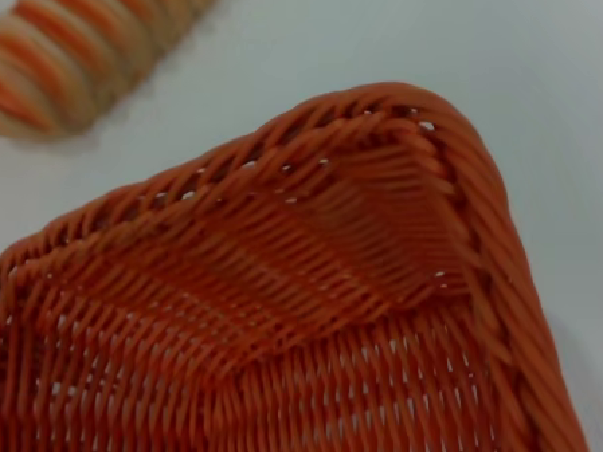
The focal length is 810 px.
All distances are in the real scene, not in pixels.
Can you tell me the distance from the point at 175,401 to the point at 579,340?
0.172m

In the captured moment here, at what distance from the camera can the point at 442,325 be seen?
1.078ft

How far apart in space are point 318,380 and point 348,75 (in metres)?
0.154

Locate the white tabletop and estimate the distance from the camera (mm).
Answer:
[474,27], 412 mm

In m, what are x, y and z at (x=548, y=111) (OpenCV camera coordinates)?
(0.121, -0.056, 0.392)

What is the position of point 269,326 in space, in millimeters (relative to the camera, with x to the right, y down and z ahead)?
(-13, 42, 338)

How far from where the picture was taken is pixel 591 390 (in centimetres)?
34.0

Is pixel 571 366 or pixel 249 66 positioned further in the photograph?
pixel 249 66

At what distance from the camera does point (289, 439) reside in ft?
1.070

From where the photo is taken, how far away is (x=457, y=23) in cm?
41.4

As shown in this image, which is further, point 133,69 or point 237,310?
point 133,69

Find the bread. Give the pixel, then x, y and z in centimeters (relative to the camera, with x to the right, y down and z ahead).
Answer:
[91, 19], at (-9.3, -9.3, 37.0)

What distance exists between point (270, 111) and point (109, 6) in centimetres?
8.7

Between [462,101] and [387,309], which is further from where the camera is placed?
[462,101]

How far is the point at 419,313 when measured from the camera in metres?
0.334

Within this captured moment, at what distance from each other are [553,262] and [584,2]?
149 millimetres

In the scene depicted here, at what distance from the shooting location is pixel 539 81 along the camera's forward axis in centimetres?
39.9

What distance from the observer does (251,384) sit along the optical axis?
34.2cm

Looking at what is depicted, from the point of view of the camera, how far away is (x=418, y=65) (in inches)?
15.89
